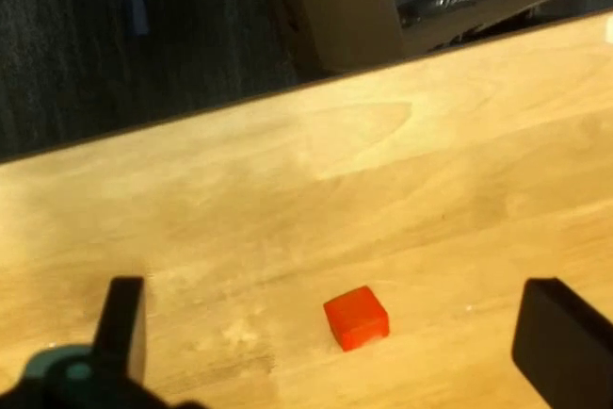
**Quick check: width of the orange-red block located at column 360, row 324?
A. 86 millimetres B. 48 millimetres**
B. 48 millimetres

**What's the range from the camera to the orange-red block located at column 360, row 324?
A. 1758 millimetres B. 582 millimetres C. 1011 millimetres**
B. 582 millimetres

